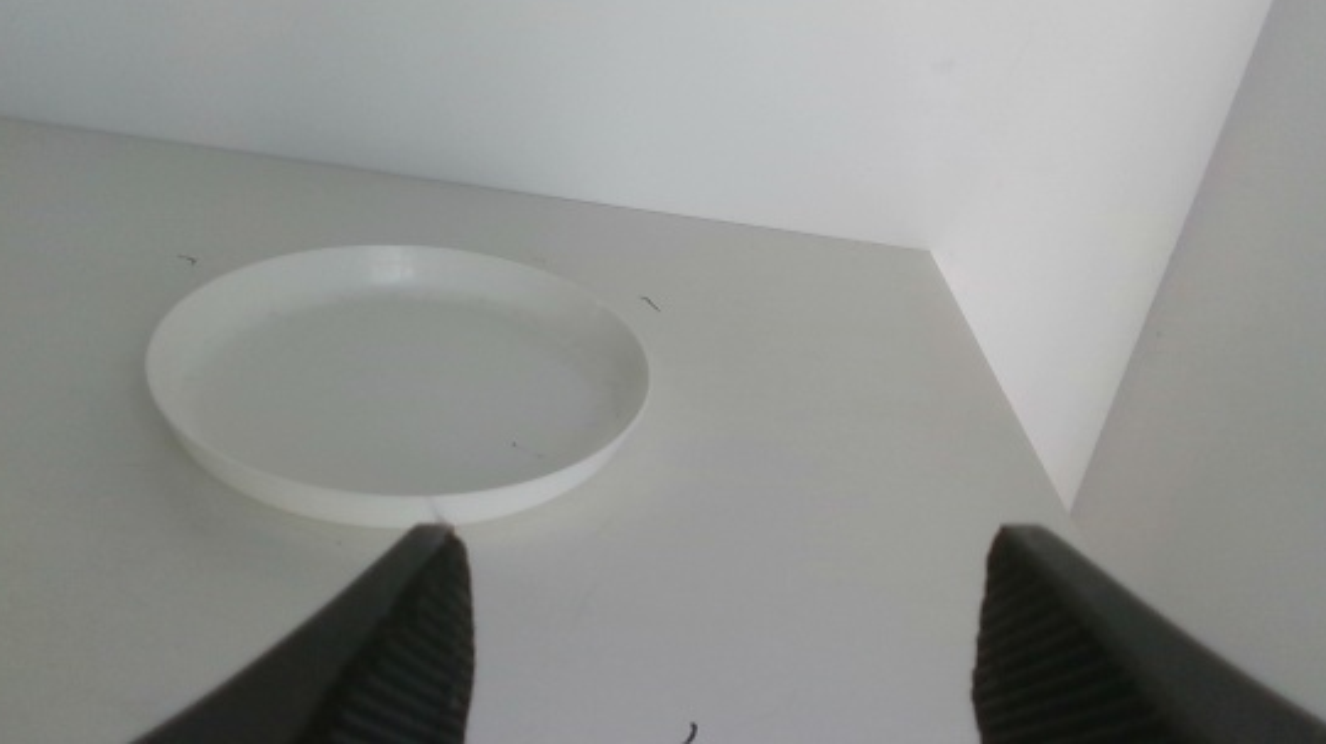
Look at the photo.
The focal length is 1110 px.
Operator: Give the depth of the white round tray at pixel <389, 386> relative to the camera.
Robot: 443 mm
